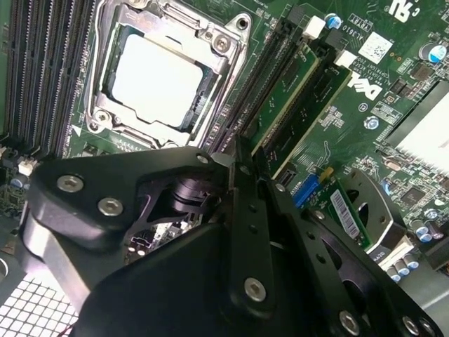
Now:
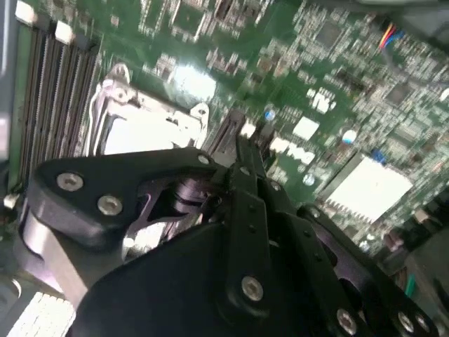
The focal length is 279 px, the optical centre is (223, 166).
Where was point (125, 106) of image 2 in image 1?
[142, 14]
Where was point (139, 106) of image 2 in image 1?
[161, 15]
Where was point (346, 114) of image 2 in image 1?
[432, 25]
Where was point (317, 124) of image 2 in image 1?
[390, 43]
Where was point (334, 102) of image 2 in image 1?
[418, 7]
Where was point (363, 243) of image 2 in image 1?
[428, 209]
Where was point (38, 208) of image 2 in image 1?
on the gripper
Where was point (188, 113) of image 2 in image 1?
[224, 27]
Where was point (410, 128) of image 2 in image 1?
out of view
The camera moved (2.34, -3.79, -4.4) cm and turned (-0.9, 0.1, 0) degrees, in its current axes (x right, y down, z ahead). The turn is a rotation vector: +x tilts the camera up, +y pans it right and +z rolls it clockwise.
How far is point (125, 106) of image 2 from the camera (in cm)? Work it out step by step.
In image 1: (142, 14)
Lens distortion: small
Corrected for the turn = (142, 14) rotated by (0.9, -0.1, 0) degrees = (141, 8)
Parallax in y = 8 - 106 = -98 px
Pixels from centre = 8 - 166 = -158 px
Depth = (focal length * move down - pixels from centre * move ahead) / parallax = (279 * (-3.79) - (-158) * (-4.4)) / (-98) = (-1057.41 - 695.2) / (-98) = -1752.61 / (-98) = 17.9 cm
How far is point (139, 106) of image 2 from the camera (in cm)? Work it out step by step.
In image 1: (161, 15)
Lens distortion: small
Corrected for the turn = (161, 15) rotated by (0.9, -0.1, 0) degrees = (160, 9)
Parallax in y = 9 - 106 = -97 px
Pixels from centre = 9 - 166 = -157 px
Depth = (focal length * move down - pixels from centre * move ahead) / parallax = (279 * (-3.79) - (-157) * (-4.4)) / (-97) = (-1057.41 - 690.8) / (-97) = -1748.21 / (-97) = 18.0 cm
